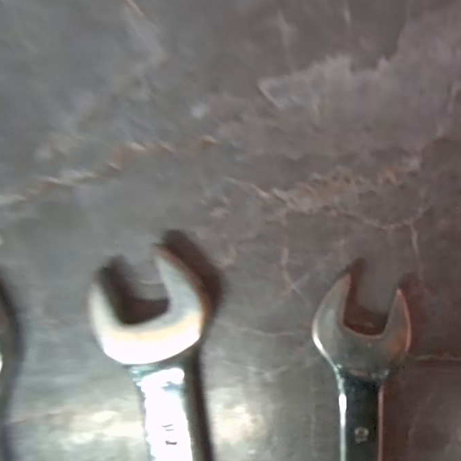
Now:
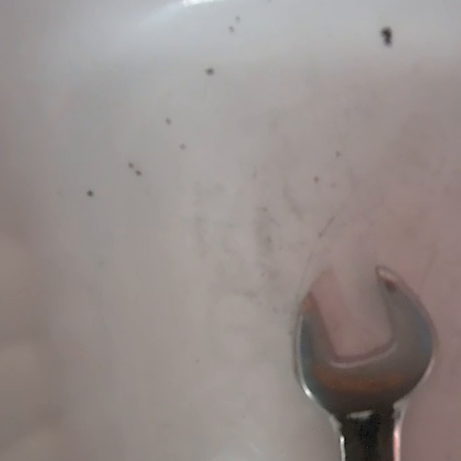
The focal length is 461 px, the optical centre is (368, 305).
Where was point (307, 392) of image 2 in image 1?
moved
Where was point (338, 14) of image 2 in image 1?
out of view
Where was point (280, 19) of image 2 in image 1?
out of view
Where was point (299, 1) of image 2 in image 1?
out of view
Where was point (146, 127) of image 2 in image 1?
out of view
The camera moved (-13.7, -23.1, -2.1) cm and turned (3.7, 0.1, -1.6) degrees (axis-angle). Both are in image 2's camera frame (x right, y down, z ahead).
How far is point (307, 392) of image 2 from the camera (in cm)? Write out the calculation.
In image 1: it moved, so can't triangulate
Depth ≈ 9.2 cm
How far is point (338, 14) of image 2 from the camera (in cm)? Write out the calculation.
In image 1: out of view, so can't triangulate
Depth ≈ 8.1 cm
